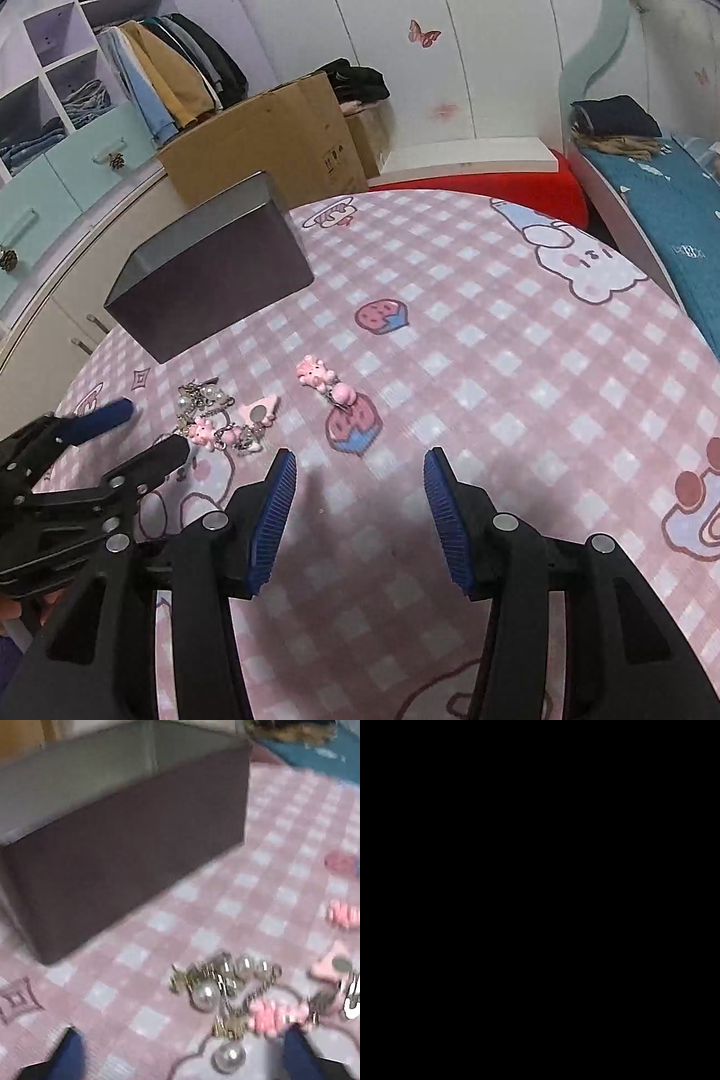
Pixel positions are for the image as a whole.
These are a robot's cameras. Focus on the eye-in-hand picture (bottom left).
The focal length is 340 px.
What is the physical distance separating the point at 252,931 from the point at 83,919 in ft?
0.26

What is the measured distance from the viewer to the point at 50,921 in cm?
13.6

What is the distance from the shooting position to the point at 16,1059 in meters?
0.12

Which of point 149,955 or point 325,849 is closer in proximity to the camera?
point 149,955

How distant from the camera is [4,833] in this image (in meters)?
0.19

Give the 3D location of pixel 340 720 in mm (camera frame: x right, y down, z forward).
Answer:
(809, -954, 1459)

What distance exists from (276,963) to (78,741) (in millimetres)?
173

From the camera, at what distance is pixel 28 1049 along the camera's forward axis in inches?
4.69

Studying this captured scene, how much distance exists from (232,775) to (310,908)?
80 mm

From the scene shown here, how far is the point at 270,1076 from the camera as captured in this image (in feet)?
0.36

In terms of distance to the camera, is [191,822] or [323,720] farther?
[323,720]

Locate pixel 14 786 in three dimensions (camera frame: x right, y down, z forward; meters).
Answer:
(-0.096, -0.070, 0.179)

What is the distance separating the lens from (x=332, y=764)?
1.08m

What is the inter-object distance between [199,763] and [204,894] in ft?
0.22

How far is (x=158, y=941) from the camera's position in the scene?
0.519 ft

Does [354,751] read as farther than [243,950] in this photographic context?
Yes

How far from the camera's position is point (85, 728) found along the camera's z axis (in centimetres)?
127.4
